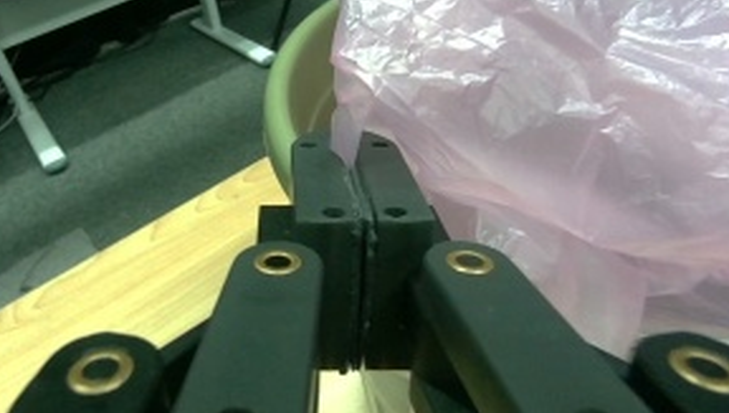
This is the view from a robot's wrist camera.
Is it more than 100 millimetres from the camera to point 383,100? Write 1 for yes and 0 for no.
Answer: 1
How far away does point 580,368 sit from the point where this was shot?
Answer: 61 millimetres
Please report the distance between the lens and point 702,67.
Answer: 146 millimetres
In terms of distance from the camera, does point 401,216 exceed point 682,115? Write 1 for yes and 0 for no.
Answer: 0
Along the viewing direction, how far away is point 196,44?
Answer: 1973 millimetres
